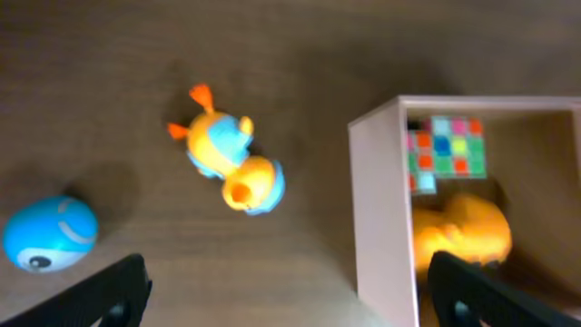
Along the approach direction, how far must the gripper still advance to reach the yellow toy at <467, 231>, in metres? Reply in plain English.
Depth-wise, along the approach, the yellow toy at <467, 231> lies in front of the fingers by 0.143 metres.
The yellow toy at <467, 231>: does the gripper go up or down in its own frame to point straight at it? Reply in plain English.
In the end effector's frame, pointing straight at the yellow toy at <467, 231> requires the gripper to move down.
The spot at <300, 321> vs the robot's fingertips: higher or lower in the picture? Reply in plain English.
The spot at <300, 321> is lower in the picture.
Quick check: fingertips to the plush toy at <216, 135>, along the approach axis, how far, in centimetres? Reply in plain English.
The forward distance from the fingertips along the gripper's axis to the plush toy at <216, 135> is 16.2 centimetres.
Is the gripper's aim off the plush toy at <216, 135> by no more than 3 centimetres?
No
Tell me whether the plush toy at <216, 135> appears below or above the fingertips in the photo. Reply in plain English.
In the photo, the plush toy at <216, 135> is above the fingertips.
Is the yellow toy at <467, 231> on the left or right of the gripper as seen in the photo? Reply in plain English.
The yellow toy at <467, 231> lies to the gripper's right.
